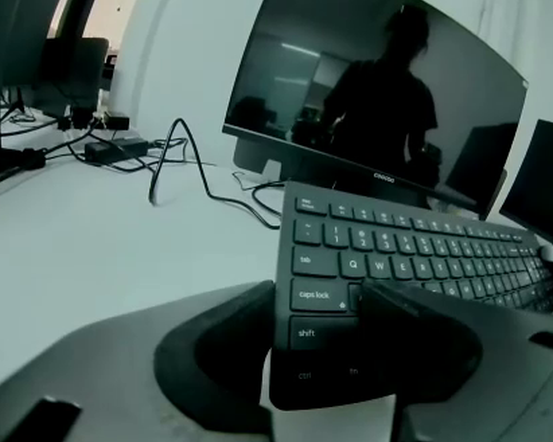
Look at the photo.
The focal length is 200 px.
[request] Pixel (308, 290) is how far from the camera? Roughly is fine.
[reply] 10cm
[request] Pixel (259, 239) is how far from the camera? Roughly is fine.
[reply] 28cm
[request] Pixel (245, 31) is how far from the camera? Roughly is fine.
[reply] 39cm
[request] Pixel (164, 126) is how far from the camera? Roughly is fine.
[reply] 52cm
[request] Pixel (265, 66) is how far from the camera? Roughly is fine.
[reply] 27cm
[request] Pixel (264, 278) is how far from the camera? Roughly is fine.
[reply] 22cm
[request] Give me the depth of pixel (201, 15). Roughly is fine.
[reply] 38cm
